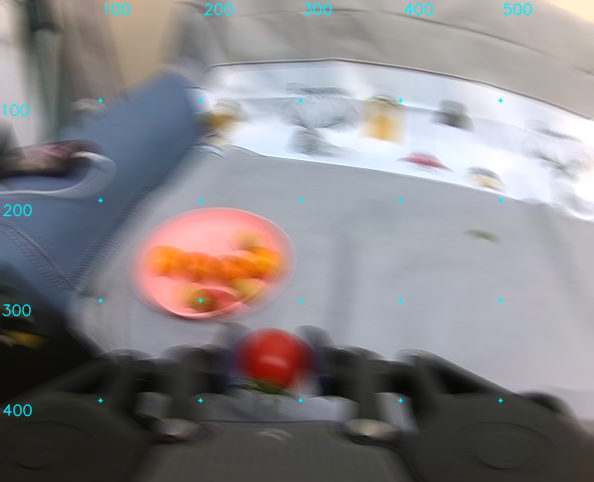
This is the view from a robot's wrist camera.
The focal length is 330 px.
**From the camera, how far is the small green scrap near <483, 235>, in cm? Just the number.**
48.2

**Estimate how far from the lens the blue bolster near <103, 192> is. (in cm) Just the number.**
41.5

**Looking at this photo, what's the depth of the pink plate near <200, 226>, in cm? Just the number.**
48.9

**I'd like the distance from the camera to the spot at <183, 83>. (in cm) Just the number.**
67.1

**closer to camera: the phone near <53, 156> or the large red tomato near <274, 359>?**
large red tomato

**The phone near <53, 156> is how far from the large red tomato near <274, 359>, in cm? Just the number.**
46.4

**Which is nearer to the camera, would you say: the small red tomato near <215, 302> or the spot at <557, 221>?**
small red tomato near <215, 302>

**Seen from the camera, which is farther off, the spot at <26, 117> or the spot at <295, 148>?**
spot at <26, 117>

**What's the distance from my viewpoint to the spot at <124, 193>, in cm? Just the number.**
46.8

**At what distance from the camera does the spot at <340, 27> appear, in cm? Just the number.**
62.7

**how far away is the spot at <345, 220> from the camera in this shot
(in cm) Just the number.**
51.7

